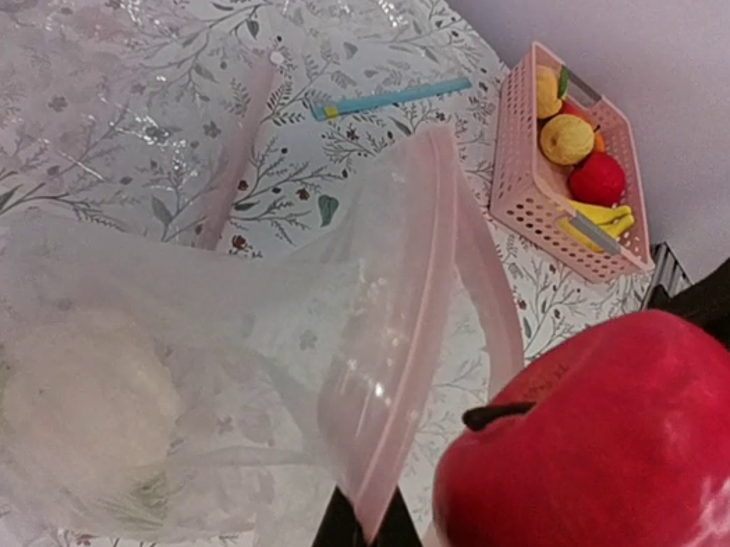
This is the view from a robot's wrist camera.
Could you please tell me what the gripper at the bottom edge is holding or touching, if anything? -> The pink edge of a plastic bag
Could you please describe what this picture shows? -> A gripper is at a translucent plastic bag with a pink edge on a floral-patterned surface, with a large red fruit close to the camera and a pink basket of fruit in the background.
Is the white cauliflower at 70,411 more distant from the camera than 44 cm? True or false? -> false
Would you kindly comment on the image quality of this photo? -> The photo is evenly lit but somewhat soft and grainy.
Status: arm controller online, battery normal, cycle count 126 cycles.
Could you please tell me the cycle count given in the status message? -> The cycle count is 126 cycles.
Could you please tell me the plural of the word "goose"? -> Geese
